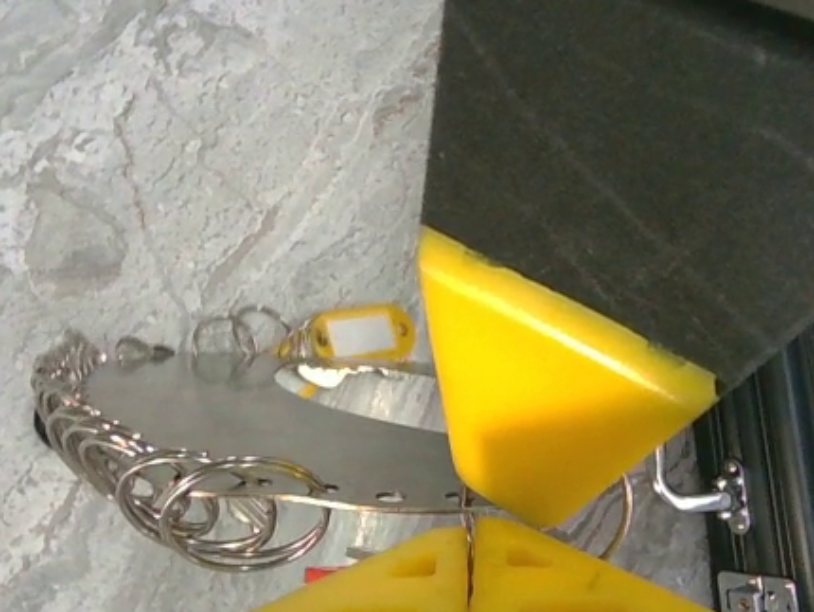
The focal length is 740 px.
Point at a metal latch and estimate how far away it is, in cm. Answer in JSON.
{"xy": [763, 603], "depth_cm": 35.0}
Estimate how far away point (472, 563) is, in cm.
7.9
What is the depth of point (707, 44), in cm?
6.9
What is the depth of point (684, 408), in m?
0.070
